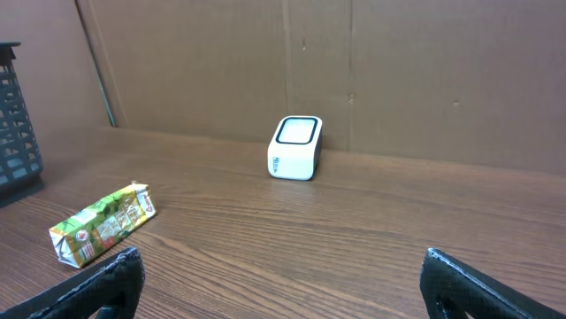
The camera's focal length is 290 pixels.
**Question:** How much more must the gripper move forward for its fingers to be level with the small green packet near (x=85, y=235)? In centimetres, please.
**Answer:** Around 22 cm forward.

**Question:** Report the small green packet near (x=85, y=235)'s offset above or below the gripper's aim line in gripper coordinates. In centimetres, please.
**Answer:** It's 17 cm down in the gripper's frame.

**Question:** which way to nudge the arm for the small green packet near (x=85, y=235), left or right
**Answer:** Going by the photo, left.

